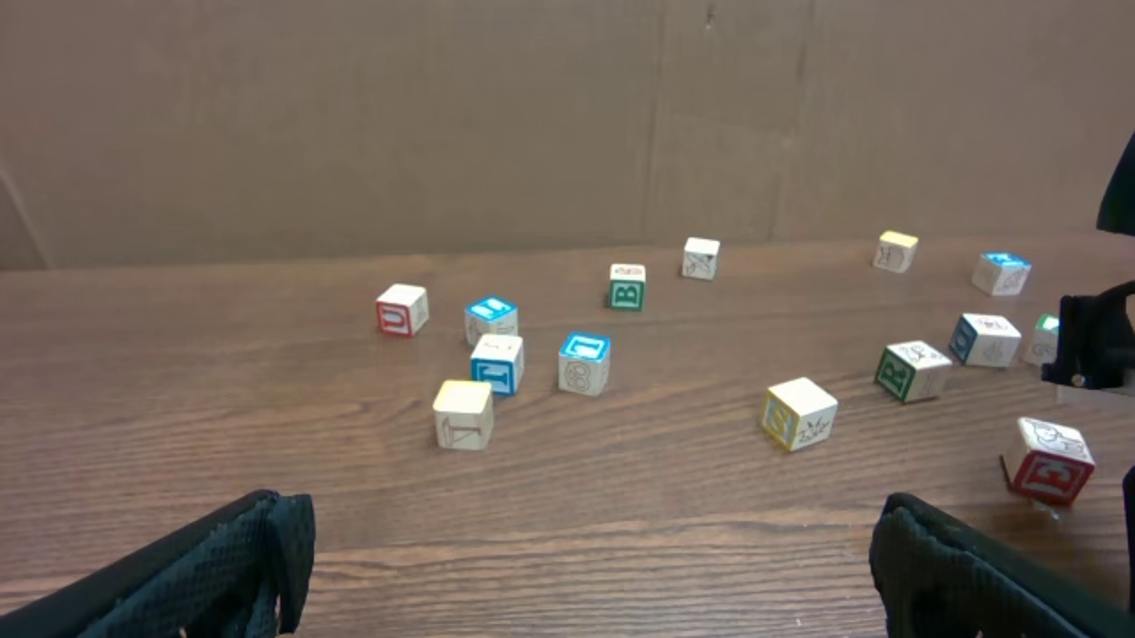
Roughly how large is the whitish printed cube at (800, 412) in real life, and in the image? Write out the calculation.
Physical size ~ 4.7 cm
Endpoints: (762, 426), (836, 400)
Apparent size = sqrt((836 - 762)**2 + (426 - 400)**2) = 78 px
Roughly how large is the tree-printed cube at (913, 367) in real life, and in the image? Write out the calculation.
Physical size ~ 4.1 cm
Endpoints: (899, 397), (925, 345)
Apparent size = sqrt((925 - 899)**2 + (397 - 345)**2) = 58 px
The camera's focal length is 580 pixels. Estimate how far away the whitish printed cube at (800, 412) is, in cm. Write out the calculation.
Distance from the camera = focal length * physical size / apparent size = 580 * 4.7 / 78 = 34.9 cm
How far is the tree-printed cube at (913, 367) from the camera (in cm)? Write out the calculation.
Distance from the camera = focal length * physical size / apparent size = 580 * 4.1 / 58 = 41.0 cm
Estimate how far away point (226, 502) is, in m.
0.31
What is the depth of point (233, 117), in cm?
56.4
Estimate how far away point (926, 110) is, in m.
0.61
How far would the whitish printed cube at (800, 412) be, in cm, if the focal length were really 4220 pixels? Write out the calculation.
Distance from the camera = focal length * physical size / apparent size = 4220 * 4.7 / 78 = 254.3 cm
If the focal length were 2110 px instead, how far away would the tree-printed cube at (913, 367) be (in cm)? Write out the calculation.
Distance from the camera = focal length * physical size / apparent size = 2110 * 4.1 / 58 = 149.2 cm
